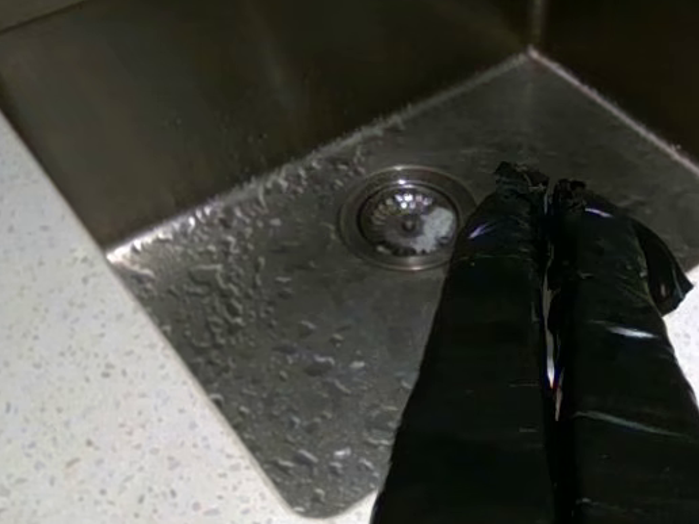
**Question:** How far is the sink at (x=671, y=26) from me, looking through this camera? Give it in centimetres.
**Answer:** 71.5 cm.

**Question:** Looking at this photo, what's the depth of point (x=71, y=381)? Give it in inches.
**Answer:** 14.8 in.

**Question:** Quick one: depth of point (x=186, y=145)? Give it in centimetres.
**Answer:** 70.2 cm.

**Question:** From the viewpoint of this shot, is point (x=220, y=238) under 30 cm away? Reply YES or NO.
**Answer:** NO.

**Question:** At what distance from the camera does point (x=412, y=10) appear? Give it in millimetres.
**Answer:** 756 mm.

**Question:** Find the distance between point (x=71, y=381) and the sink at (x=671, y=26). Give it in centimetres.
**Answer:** 56.6 cm.

